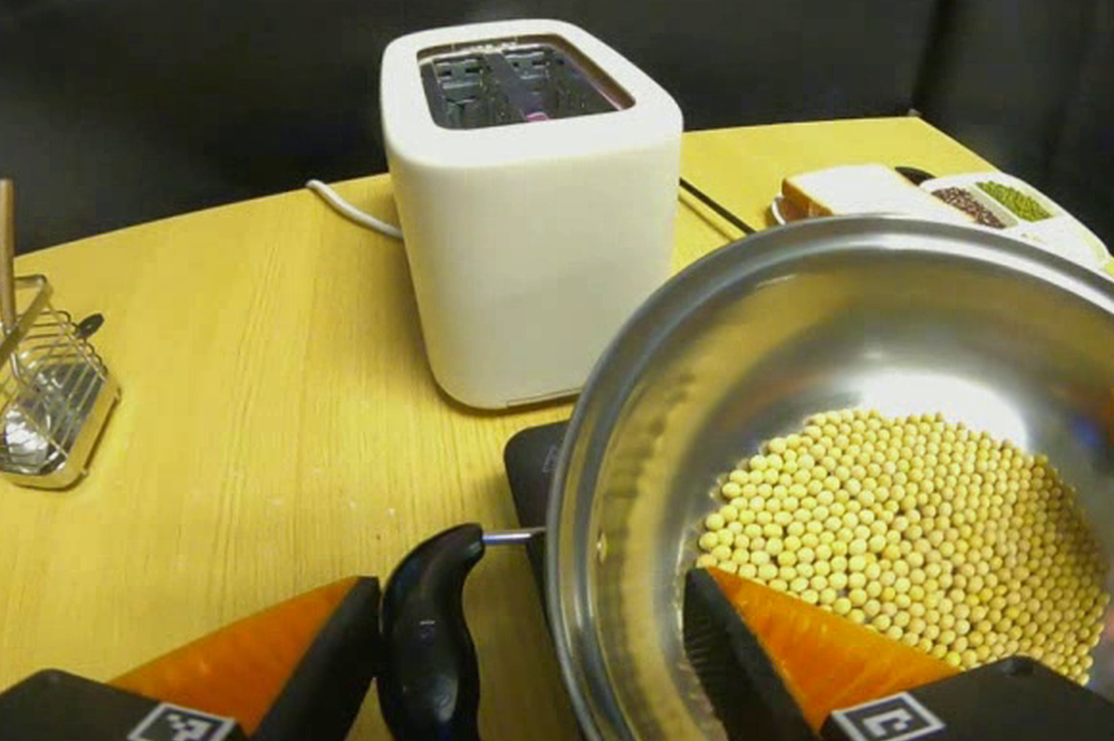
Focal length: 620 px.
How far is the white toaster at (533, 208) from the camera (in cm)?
25.2
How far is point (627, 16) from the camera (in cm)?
61.0
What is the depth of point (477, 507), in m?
0.279
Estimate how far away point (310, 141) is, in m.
0.608
